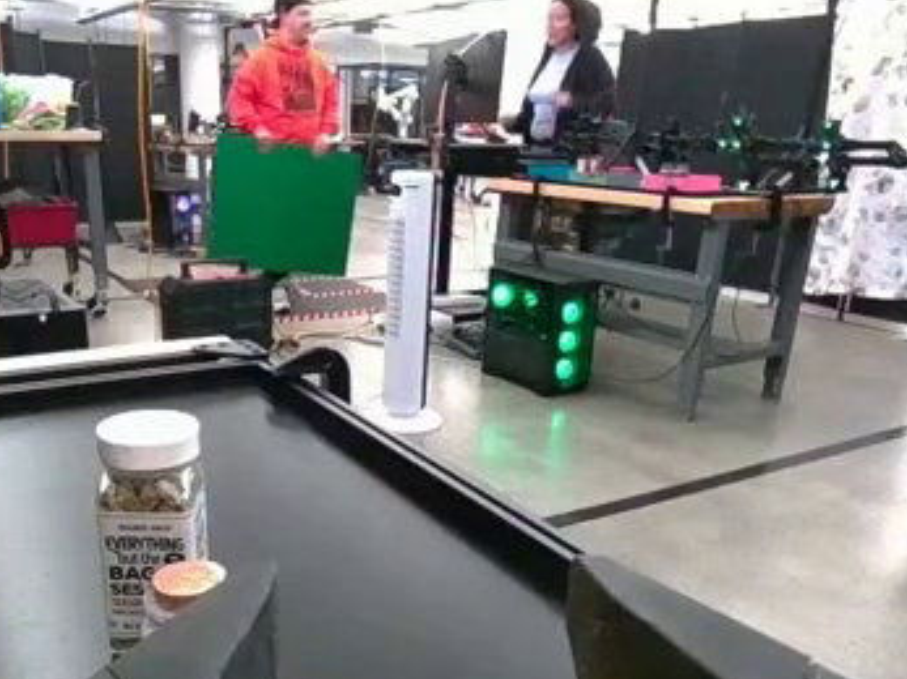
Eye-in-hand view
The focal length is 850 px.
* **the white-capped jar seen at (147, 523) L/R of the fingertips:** left
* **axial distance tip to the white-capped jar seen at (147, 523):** 25 cm
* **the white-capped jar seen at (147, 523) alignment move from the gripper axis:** 10 cm to the left; 10 cm down
